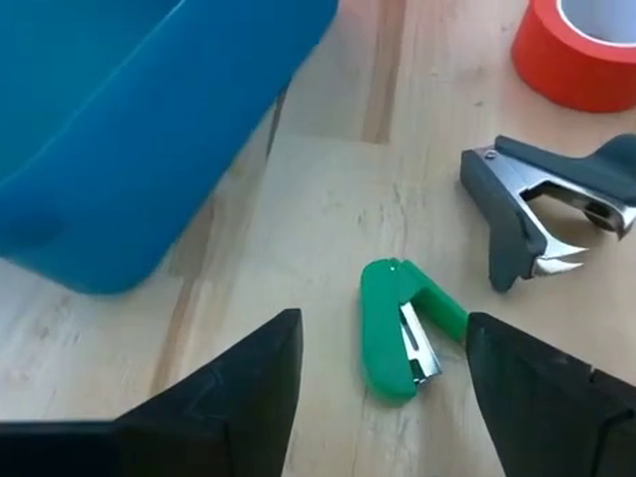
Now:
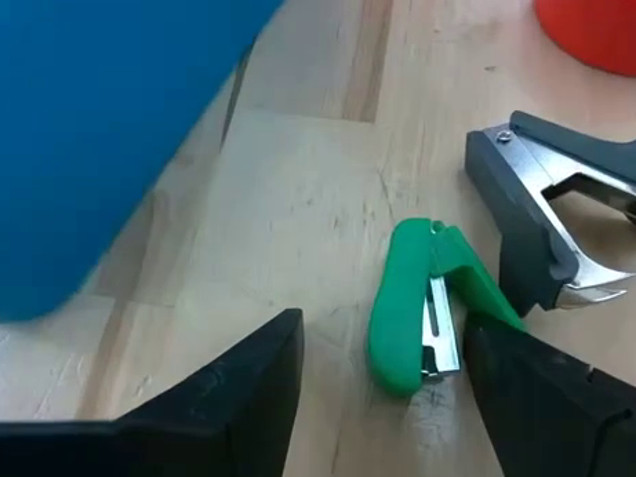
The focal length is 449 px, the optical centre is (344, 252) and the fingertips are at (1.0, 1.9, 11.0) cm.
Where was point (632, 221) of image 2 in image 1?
[589, 218]
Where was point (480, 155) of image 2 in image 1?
[472, 168]
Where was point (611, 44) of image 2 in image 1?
[572, 87]
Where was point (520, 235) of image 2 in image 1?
[504, 224]
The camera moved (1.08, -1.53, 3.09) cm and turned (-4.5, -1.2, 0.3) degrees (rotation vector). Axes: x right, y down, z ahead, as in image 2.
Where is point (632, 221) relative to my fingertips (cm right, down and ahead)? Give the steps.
In image 1: (589, 218)
Lens distortion: small
With the camera's turn undone = (589, 218) rotated by (4.5, 1.2, -0.3) degrees = (603, 180)
Parallax in y = 180 - 221 = -41 px
Pixels from centre = 180 - 252 = -72 px
Depth = (focal length * move down - pixels from centre * move ahead) / parallax = (449 * (-1.53) - (-72) * 3.09) / (-41) = (-686.97 - (-222.48)) / (-41) = -464.49 / (-41) = 11.3 cm
Right of the camera = (x - centre x) * depth / focal length = (632 - 344) * 11.3 / 449 = 7.2 cm
Down from the camera = (y - centre y) * depth / focal length = (221 - 252) * 11.3 / 449 = -0.8 cm
From the fingertips = (right, down, depth) - fingertips = (7.2, -0.8, 11.3) - (1.0, 1.9, 11.0) = (6.2, -2.7, 0.3) cm
Is that point where the fingertips would close? no
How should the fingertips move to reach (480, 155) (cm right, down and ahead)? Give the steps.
In image 1: (472, 168)
Lens distortion: small
With the camera's turn undone = (472, 168) rotated by (4.5, 1.2, -0.3) degrees = (484, 130)
Parallax in y = 130 - 155 = -25 px
Pixels from centre = 130 - 252 = -122 px
Depth = (focal length * move down - pixels from centre * move ahead) / parallax = (449 * (-1.53) - (-122) * 3.09) / (-25) = (-686.97 - (-376.98)) / (-25) = -309.99 / (-25) = 12.4 cm
Right of the camera = (x - centre x) * depth / focal length = (480 - 344) * 12.4 / 449 = 3.8 cm
Down from the camera = (y - centre y) * depth / focal length = (155 - 252) * 12.4 / 449 = -2.7 cm
From the fingertips = (right, down, depth) - fingertips = (3.8, -2.7, 12.4) - (1.0, 1.9, 11.0) = (2.8, -4.6, 1.4) cm
Is that point where the fingertips would close? no
